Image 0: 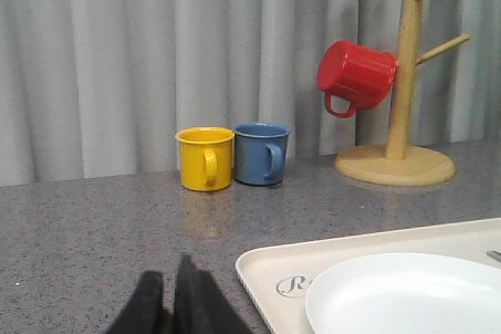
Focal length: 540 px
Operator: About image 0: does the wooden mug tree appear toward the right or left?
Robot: Right.
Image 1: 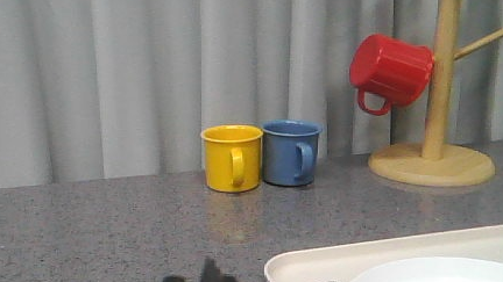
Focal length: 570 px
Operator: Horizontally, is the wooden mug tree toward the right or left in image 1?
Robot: Right.
